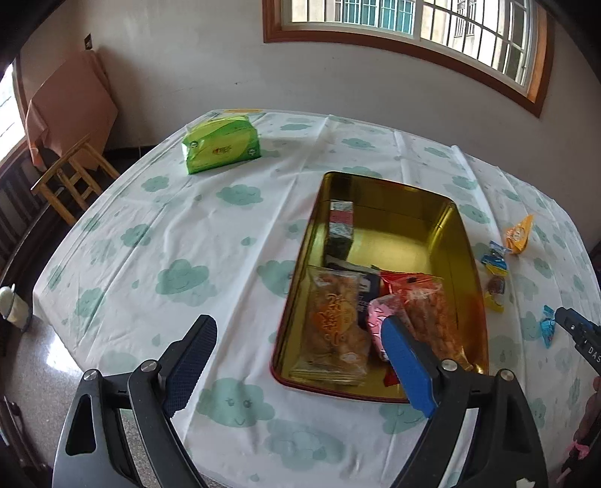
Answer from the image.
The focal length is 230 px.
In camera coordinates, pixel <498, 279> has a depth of 0.203 meters.
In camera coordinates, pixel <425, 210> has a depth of 0.273 meters.
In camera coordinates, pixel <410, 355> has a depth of 0.079 meters.
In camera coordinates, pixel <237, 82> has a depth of 1.030 meters.
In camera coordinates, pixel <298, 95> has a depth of 1.026 meters.
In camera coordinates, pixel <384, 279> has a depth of 0.214 meters.
